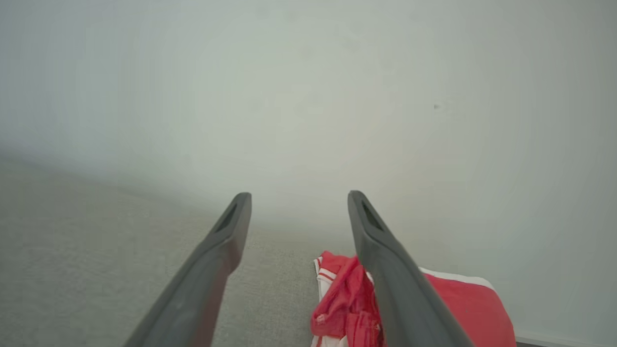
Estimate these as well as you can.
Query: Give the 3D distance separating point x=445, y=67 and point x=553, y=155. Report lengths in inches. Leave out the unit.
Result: 9.4
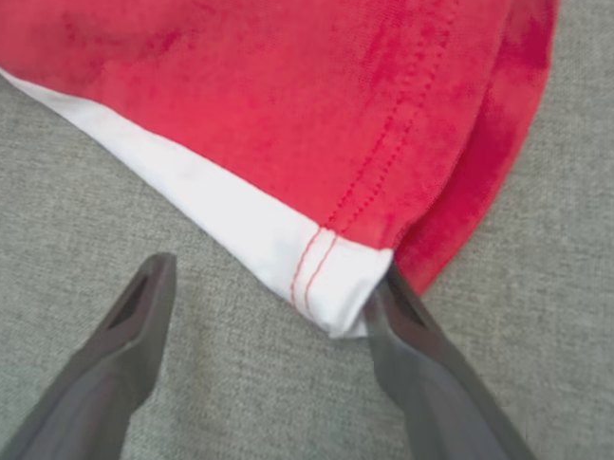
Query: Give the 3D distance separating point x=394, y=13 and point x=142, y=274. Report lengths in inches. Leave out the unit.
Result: 3.1
